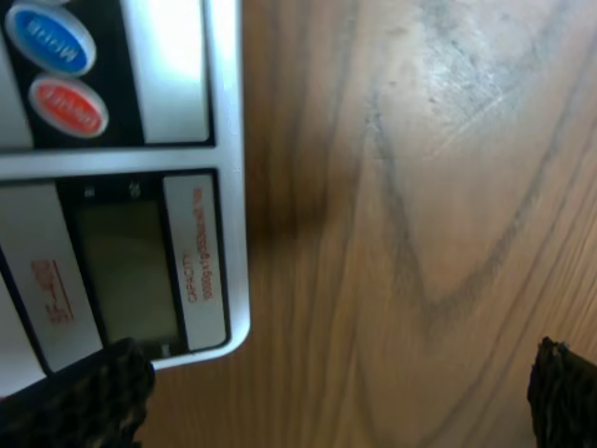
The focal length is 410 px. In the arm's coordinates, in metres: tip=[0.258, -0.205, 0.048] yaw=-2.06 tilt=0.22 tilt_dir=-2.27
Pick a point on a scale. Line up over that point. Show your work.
Scale: pixel (96, 224)
Where the gripper would land: (307, 239)
Offset right in the picture ≈ -0.058 m
Offset up in the picture ≈ 0.024 m
Picture right, in the arm's axes = (cos(yaw), sin(yaw)) = (cos(-2.06), sin(-2.06)) = (-0.470, -0.883)
Picture up, in the arm's axes = (-sin(yaw), cos(yaw)) = (0.883, -0.470)
Move = offset right · picture right + offset up · picture up = -0.058 · (-0.470, -0.883) + 0.024 · (0.883, -0.470) = (0.048, 0.040) m
Target = tip + move = (0.258, -0.205) + (0.048, 0.040) = (0.306, -0.165) m
Length of the move = √(0.048² + 0.040²) = 0.062 m
Lined up before the move (within 0.02 m)? 0.062 ≥ 0.02, so no
